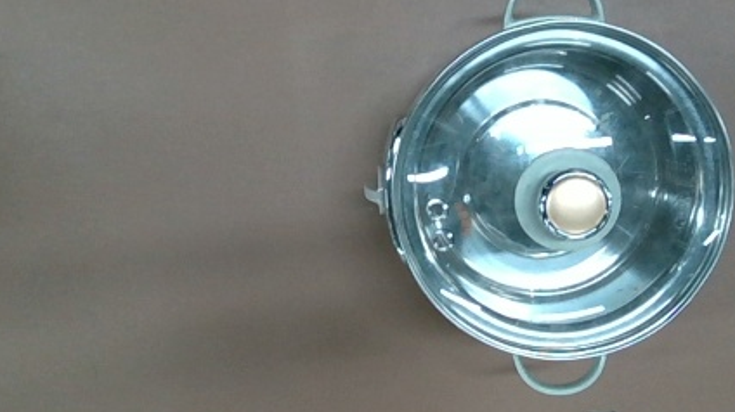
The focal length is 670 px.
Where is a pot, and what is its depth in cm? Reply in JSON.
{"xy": [553, 193], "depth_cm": 43.3}
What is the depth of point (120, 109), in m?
0.608
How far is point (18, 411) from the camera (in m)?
0.635
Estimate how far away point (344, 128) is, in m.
0.607
